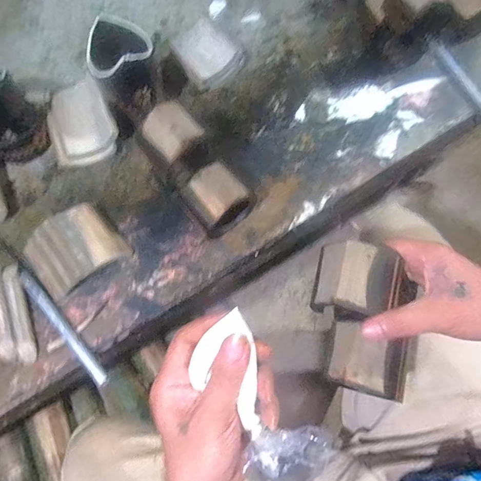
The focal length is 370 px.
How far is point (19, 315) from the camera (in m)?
0.439
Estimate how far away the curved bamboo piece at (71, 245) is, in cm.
45.5
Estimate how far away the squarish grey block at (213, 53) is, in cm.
53.6
